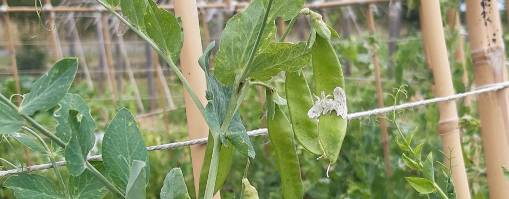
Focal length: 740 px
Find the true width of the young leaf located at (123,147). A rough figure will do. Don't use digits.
Twenty-three millimetres

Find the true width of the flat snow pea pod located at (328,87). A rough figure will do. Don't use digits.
Sixteen millimetres

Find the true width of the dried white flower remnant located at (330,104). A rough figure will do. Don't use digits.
Seventeen millimetres

